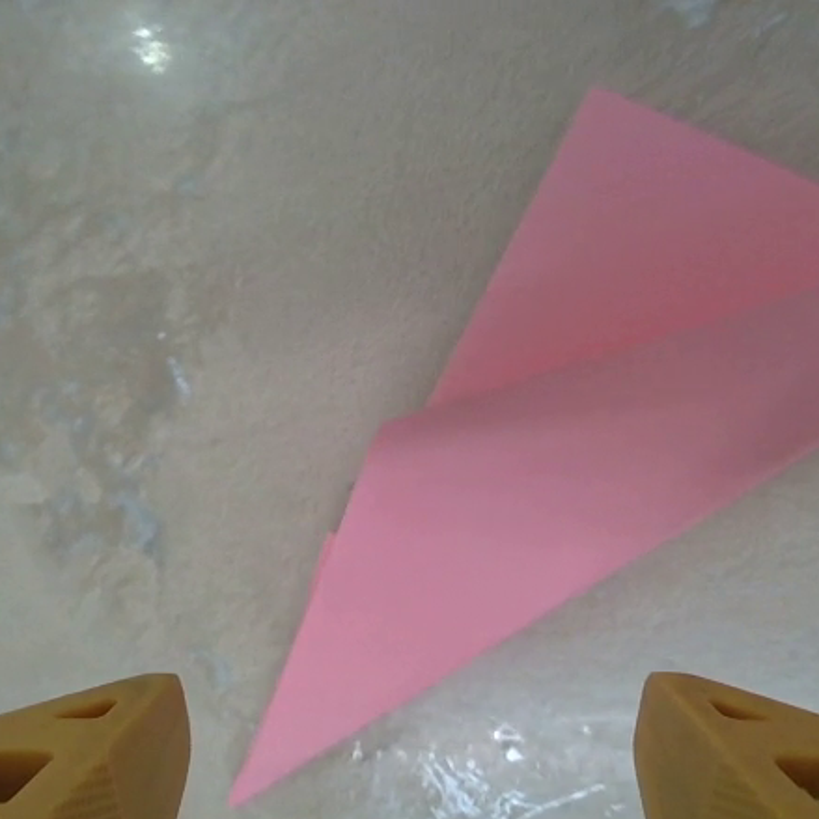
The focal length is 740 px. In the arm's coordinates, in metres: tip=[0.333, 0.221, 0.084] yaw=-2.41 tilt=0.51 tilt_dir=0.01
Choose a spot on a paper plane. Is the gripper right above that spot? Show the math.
Paper plane: pixel (597, 467)
Going straight down, the gripper lands at: (540, 561)
Error right in the picture ≈ 0.011 m
Error up in the picture ≈ 0.021 m
Picture right, in the arm's axes = (cos(yaw), sin(yaw)) = (cos(-2.41), sin(-2.41)) = (-0.744, -0.668)
Picture up, in the arm's axes = (-sin(yaw), cos(yaw)) = (0.668, -0.744)
Move = error right × picture right + error up × picture up = 0.011 × (-0.744, -0.668) + 0.021 × (0.668, -0.744) = (0.006, -0.023) m
Target = tip + move = (0.333, 0.221) + (0.006, -0.023) = (0.339, 0.198) m
Length of the move = √(0.006² + (-0.023)²) = 0.024 m
Lined up (within 0.02 m)? 0.024 ≥ 0.02, so no
